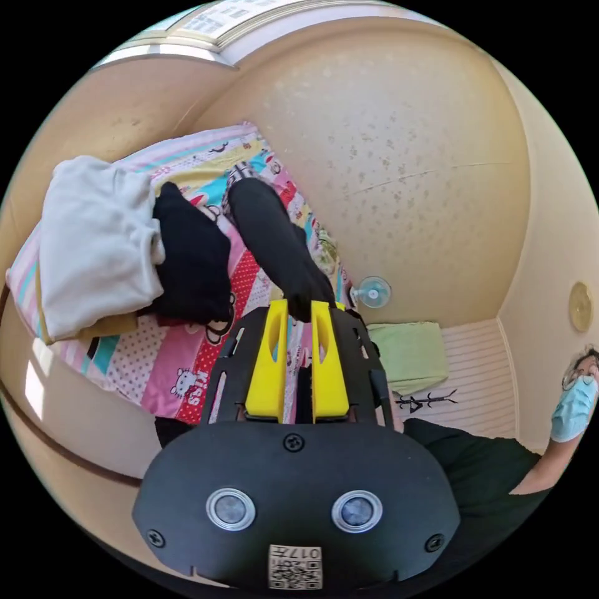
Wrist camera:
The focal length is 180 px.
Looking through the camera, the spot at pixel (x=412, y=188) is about one hundred one centimetres away.
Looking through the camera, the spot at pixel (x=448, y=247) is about one hundred twenty-eight centimetres away.
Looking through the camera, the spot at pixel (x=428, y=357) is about one hundred ninety centimetres away.
